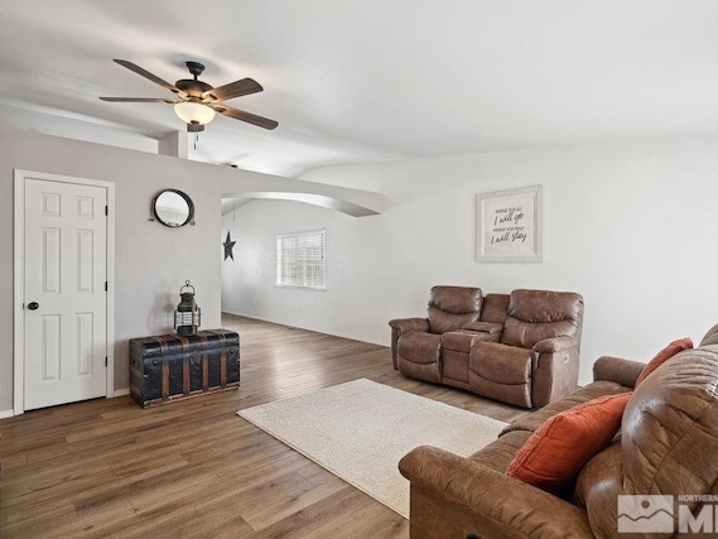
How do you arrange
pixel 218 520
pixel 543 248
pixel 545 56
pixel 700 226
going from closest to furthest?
pixel 218 520 < pixel 545 56 < pixel 700 226 < pixel 543 248

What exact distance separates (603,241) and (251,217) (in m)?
7.21

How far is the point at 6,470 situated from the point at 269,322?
19.7 feet

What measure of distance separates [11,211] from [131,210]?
2.87ft

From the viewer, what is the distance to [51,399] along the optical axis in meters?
3.63

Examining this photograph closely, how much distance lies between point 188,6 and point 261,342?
504cm

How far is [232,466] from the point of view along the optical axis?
8.57 feet

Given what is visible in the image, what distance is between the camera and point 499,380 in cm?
367

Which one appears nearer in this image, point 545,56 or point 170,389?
point 545,56

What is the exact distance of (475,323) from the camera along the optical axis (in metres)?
4.52

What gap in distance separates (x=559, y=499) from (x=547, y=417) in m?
1.08

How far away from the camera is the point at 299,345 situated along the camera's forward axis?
632 cm

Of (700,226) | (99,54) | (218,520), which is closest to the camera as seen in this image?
(218,520)

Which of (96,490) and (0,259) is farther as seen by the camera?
(0,259)

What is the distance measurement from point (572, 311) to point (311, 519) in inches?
125

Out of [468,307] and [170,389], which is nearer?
[170,389]

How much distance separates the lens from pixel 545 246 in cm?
454

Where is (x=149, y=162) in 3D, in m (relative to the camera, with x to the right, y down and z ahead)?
(-2.08, -1.07, 4.08)

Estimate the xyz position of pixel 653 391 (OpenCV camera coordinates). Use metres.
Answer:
(0.77, 0.32, 1.03)

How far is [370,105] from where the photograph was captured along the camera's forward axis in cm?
363

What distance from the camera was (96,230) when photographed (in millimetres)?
3803

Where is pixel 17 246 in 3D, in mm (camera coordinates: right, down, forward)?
(-2824, -187, 3420)

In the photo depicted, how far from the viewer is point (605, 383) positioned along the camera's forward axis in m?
2.70
